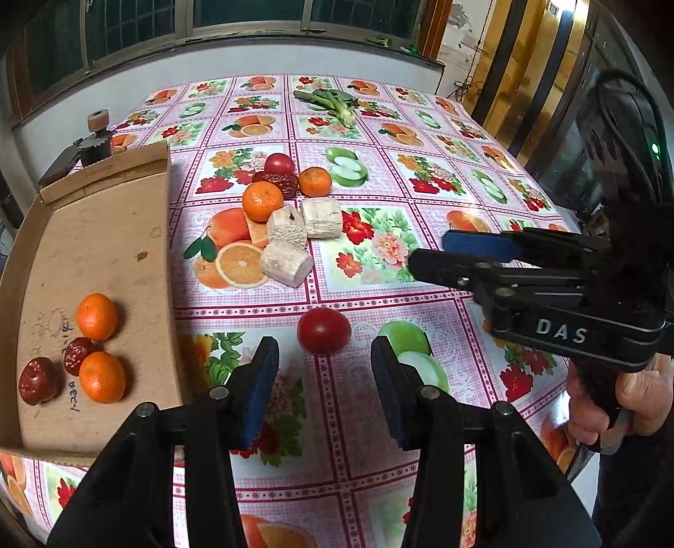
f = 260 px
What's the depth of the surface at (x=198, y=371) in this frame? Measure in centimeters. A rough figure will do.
approx. 14 centimeters
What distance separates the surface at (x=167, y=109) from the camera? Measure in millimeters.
approx. 384 millimeters
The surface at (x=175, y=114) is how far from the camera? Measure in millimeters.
approx. 372 millimeters
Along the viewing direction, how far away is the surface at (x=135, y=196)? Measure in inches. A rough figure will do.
approx. 9 inches
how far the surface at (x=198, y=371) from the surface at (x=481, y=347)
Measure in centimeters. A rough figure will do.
approx. 21 centimeters
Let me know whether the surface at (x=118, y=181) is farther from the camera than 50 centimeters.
no
